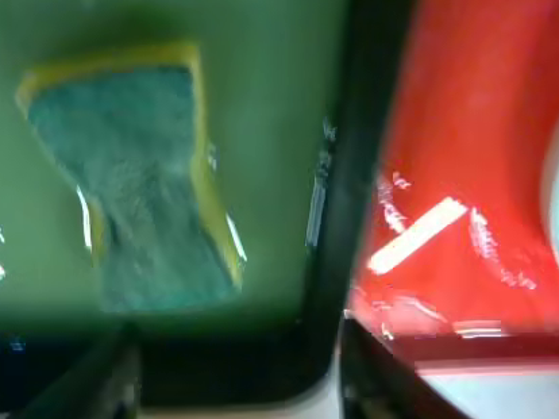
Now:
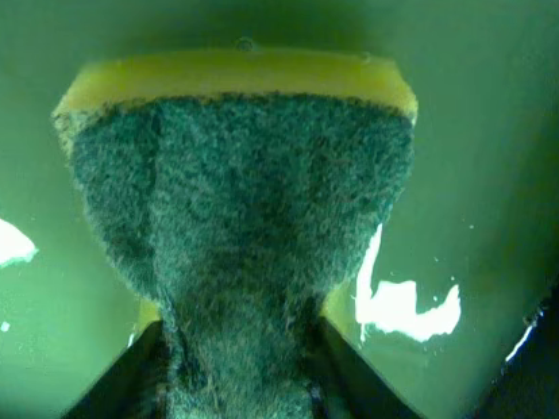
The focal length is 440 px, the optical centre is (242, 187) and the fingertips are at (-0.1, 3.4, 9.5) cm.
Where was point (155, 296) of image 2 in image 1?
[92, 193]
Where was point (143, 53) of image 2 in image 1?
[58, 59]
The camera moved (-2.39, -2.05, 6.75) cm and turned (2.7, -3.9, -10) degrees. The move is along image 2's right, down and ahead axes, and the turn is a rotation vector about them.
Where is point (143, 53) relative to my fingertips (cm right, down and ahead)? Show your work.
In image 1: (58, 59)
Lens distortion: small, but the shift is too small to rely on once the turn is undone
Depth by eye ≈ 7.8 cm
Right of the camera = (x − centre x) × depth / focal length = (143 − 242) × 7.8 / 440 = -1.8 cm
Down from the camera = (y − centre y) × depth / focal length = (53 − 187) × 7.8 / 440 = -2.4 cm
From the fingertips = (right, down, depth) − fingertips = (-1.8, -2.4, 7.8) − (-0.1, 3.4, 9.5) = (-1.7, -5.8, -1.7) cm
If I closed now, would that point be between the fingertips? no
